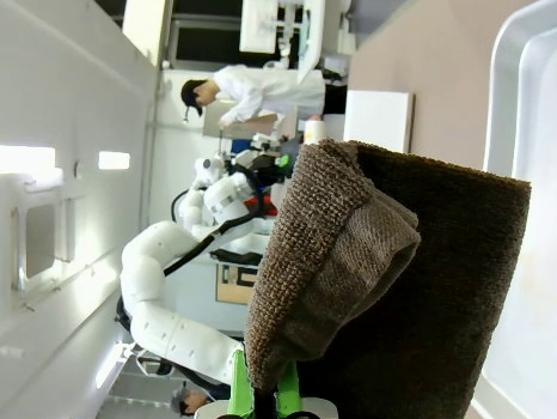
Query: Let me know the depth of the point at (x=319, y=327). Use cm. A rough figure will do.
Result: 11 centimetres
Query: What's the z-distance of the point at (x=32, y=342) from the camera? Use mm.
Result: 2781 millimetres
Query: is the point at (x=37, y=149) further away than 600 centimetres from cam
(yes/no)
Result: no
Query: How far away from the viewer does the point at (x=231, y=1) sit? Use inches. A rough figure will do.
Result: 237 inches
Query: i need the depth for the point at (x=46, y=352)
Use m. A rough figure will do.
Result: 2.99 metres
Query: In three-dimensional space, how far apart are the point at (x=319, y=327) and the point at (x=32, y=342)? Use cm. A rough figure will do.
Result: 337 centimetres
